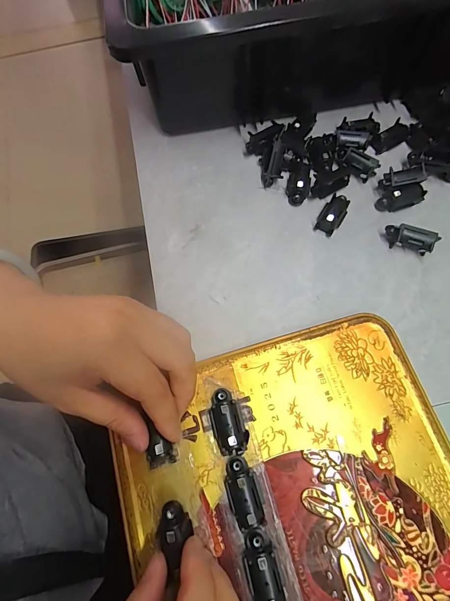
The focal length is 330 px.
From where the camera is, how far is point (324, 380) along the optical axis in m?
0.209

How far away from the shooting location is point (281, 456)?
194 mm

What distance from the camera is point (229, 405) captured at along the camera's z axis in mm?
205

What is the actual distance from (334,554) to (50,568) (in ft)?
0.749

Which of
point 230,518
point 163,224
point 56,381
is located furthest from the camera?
point 163,224

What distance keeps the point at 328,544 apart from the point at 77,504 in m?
0.246

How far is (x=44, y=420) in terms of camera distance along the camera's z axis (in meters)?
0.331

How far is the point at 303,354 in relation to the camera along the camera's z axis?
8.47 inches

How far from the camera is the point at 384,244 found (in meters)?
0.256

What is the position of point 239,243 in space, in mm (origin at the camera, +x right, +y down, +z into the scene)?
(11, -45, 260)

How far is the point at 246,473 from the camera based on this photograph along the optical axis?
18.3cm

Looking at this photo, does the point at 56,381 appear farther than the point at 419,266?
No

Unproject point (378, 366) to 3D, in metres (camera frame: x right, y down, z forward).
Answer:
(0.099, 0.042, 0.212)

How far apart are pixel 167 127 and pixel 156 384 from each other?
0.768 feet

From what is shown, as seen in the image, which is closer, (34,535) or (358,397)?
(358,397)

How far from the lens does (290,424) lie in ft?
0.659

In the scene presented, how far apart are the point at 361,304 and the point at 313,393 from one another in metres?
0.078

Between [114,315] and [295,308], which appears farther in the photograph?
[295,308]

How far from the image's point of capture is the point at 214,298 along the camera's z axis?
0.244 metres

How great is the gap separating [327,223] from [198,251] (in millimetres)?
103

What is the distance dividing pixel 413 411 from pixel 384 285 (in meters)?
0.090

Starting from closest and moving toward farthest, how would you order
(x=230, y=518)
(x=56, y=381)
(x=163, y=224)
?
(x=56, y=381) < (x=230, y=518) < (x=163, y=224)

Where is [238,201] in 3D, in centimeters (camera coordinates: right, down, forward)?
(1.1, -8.2, 27.3)
